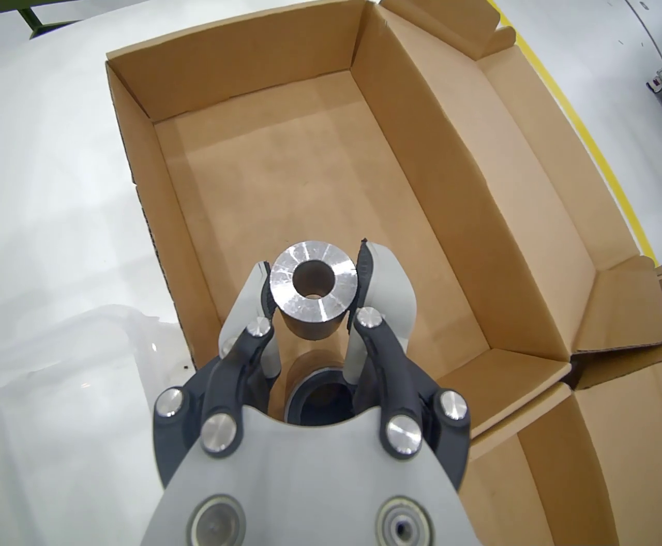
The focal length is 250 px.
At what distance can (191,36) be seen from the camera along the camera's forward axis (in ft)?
0.539

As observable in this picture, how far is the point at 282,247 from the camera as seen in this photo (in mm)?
206

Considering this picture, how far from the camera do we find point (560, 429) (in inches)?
6.16

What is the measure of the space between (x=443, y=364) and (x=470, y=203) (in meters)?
0.129

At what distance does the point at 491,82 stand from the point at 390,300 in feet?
1.168

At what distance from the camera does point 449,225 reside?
0.200m

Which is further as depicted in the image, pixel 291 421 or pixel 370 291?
pixel 291 421

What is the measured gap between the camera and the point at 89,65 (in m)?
0.228

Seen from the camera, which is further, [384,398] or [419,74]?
[419,74]

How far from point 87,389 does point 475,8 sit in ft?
1.605

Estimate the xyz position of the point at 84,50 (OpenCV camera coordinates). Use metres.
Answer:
(-0.249, -0.225, 0.231)

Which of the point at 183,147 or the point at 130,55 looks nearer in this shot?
the point at 130,55

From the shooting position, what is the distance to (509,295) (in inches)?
6.72

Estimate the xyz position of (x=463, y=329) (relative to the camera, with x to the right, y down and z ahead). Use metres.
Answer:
(0.121, 0.056, 0.205)

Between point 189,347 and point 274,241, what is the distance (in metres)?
0.103

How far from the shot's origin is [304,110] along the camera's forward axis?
0.756 ft

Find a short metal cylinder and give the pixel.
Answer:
(332, 282)
